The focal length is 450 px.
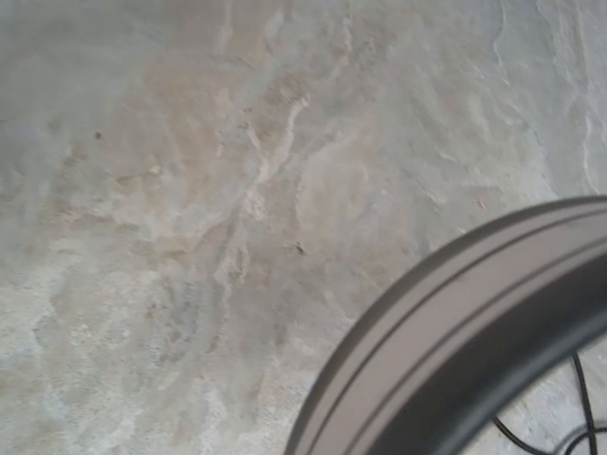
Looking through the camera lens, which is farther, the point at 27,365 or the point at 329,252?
the point at 329,252

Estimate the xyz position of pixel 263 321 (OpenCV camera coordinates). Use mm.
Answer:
(-32, 70, 339)

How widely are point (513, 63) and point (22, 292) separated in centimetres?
48.9

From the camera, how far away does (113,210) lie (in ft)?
1.099

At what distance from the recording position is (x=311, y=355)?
34.1cm

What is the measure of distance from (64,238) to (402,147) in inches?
11.50

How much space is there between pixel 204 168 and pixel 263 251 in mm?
79

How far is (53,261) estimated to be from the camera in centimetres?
31.1

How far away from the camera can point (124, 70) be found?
37.3cm

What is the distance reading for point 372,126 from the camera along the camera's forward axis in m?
0.422

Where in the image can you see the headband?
(416, 348)

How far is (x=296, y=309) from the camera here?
1.145 ft

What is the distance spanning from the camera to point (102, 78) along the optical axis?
14.41 inches

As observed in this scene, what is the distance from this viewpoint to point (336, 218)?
383 mm

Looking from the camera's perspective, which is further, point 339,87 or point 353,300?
point 339,87

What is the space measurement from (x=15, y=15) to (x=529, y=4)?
494mm

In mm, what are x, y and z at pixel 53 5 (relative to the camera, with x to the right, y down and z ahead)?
(-205, -166, 374)

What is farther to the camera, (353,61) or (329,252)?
(353,61)
